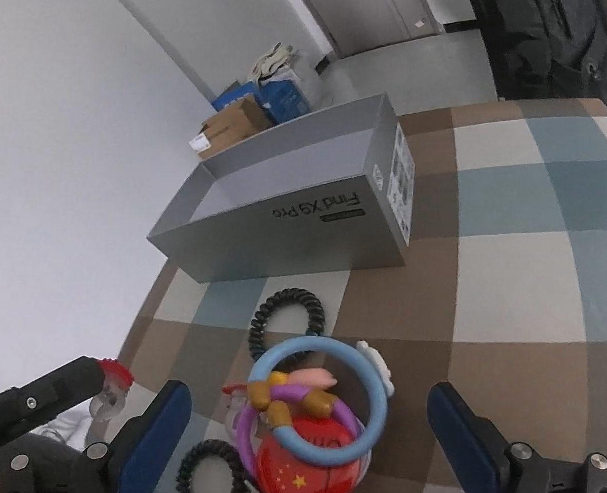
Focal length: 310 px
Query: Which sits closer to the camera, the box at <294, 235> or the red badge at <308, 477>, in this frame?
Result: red badge
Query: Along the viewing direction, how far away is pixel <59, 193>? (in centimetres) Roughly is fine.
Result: 75
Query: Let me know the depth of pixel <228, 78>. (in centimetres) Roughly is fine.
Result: 138
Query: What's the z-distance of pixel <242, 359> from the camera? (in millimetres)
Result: 176
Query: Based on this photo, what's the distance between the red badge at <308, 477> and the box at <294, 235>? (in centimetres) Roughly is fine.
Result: 12
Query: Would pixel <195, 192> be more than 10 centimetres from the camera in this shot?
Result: yes
